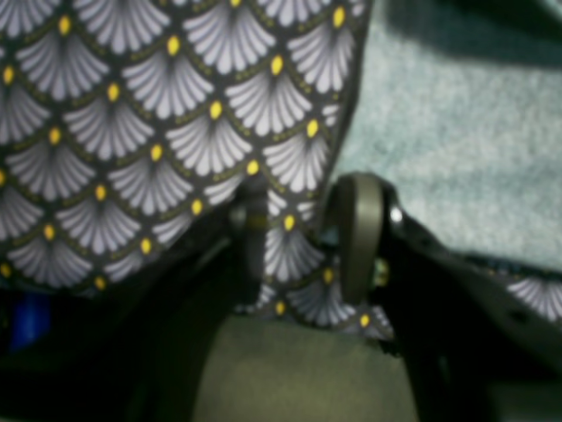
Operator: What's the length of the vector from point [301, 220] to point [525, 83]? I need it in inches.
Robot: around 4.1 inches
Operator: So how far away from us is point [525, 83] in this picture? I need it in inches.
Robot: around 4.6 inches
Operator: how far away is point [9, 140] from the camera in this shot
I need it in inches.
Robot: around 5.2 inches
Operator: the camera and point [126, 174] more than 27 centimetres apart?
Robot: no
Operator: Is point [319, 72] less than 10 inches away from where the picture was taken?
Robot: yes
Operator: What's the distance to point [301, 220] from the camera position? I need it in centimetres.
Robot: around 13.1 centimetres
